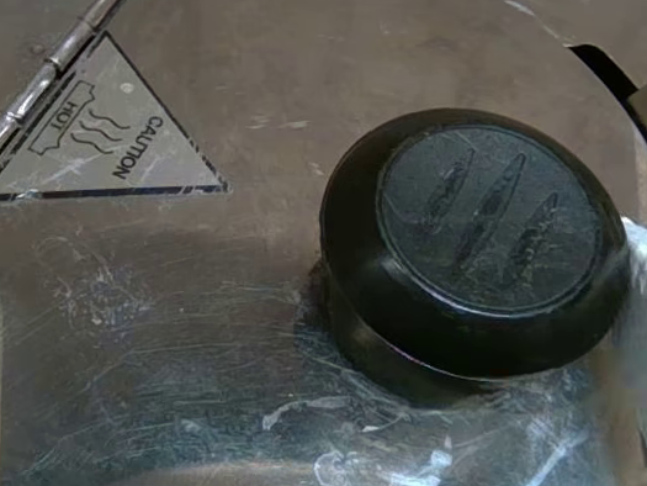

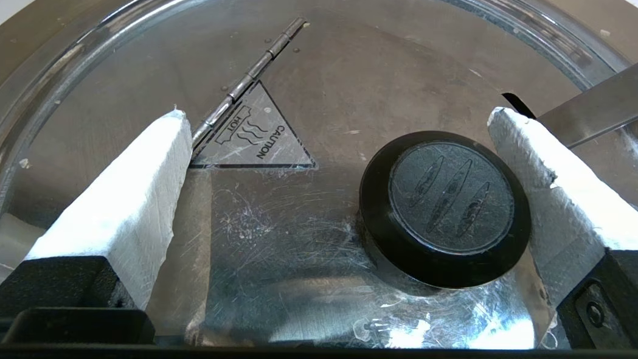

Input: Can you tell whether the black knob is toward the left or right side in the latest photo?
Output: Right.
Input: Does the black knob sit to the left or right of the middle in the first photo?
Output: Right.
